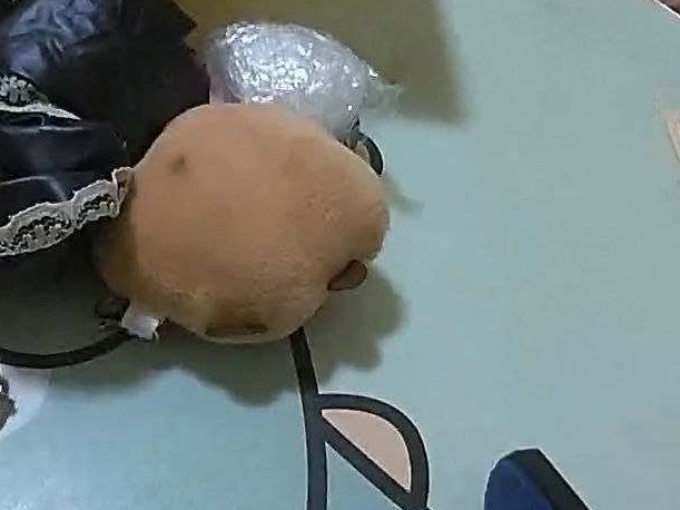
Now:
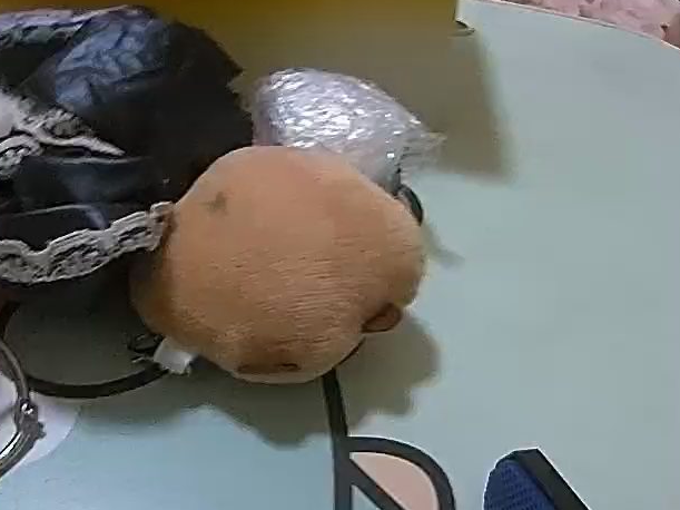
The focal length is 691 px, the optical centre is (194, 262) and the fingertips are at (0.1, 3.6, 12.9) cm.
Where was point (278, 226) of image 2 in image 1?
[239, 187]
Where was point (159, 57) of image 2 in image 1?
[113, 17]
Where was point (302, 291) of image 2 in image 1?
[266, 252]
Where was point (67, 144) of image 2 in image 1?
[23, 111]
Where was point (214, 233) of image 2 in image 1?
[175, 196]
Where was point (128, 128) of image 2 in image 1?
[84, 93]
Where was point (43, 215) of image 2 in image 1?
[4, 188]
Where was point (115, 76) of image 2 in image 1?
[68, 39]
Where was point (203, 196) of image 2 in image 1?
[162, 158]
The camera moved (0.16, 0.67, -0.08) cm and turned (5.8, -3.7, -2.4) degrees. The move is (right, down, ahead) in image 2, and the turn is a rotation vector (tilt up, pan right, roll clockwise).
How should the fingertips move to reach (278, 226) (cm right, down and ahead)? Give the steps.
Match in image 1: (239, 187)
Lens distortion: small
Corrected for the turn = (239, 187) rotated by (-5.8, 3.7, 2.4) degrees = (285, 260)
Shift in y = 260 - 226 = 34 px
Pixels from centre = 260 - 262 = -2 px
Depth = (focal length * move down - pixels from centre * move ahead) / shift = (691 * 0.67 - (-2) * (-0.08)) / 34 = (462.97 - 0.16) / 34 = 462.81 / 34 = 13.6 cm
Right of the camera = (x - centre x) * depth / focal length = (278 - 194) * 13.6 / 691 = 1.7 cm
Down from the camera = (y - centre y) * depth / focal length = (226 - 262) * 13.6 / 691 = -0.7 cm
Offset = (right, down, depth) - fingertips = (1.7, -0.7, 13.6) - (0.1, 3.6, 12.9) = (1.6, -4.3, 0.7) cm
If I closed now, would that point be between the fingertips? no
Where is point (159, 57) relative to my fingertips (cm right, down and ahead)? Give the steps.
Match in image 1: (113, 17)
Lens distortion: too large to triangulate
Depth ~ 15.8 cm
Right of the camera ~ -0.8 cm
Down from the camera ~ -4.9 cm
Offset = (right, down, depth) - fingertips = (-0.8, -4.9, 15.8) - (0.1, 3.6, 12.9) = (-0.9, -8.5, 2.9) cm
If I closed now, would that point be between the fingertips? no
